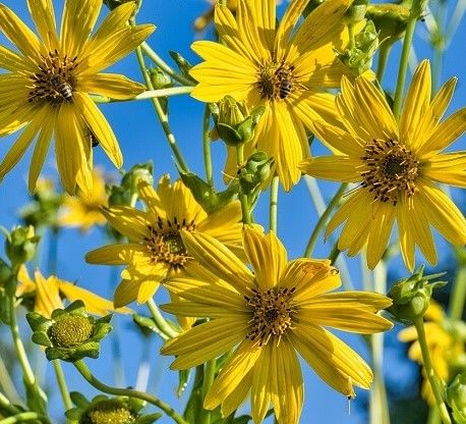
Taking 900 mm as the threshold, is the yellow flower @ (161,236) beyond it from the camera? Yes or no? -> No
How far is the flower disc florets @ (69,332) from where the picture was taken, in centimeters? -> 51.4 cm
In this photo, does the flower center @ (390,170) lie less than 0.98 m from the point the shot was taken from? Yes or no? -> Yes
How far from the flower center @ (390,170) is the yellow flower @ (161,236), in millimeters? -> 82 mm
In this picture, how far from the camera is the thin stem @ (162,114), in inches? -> 20.8 in
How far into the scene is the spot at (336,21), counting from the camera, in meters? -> 0.513 m
